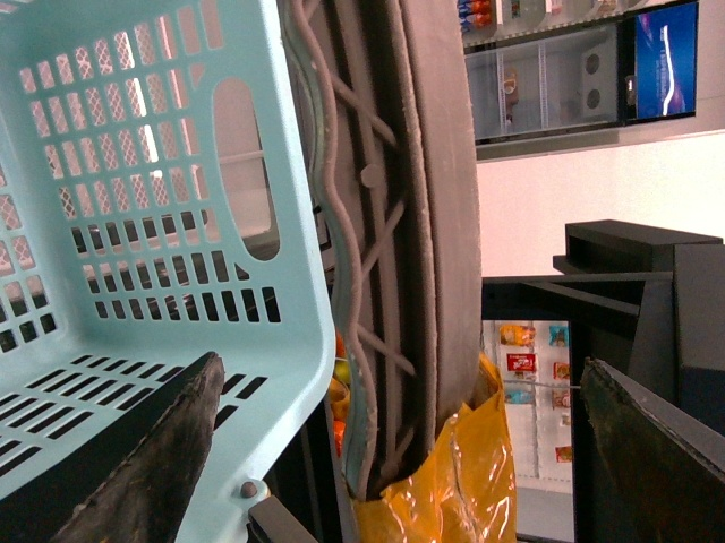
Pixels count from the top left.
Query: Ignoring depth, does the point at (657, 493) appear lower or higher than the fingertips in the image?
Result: lower
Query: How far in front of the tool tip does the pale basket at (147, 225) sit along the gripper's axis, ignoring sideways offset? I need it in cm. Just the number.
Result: 19.9
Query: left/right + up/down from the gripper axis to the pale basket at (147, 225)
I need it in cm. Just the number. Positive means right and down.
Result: (-15.1, 5.2)
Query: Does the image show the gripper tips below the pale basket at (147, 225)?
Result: yes
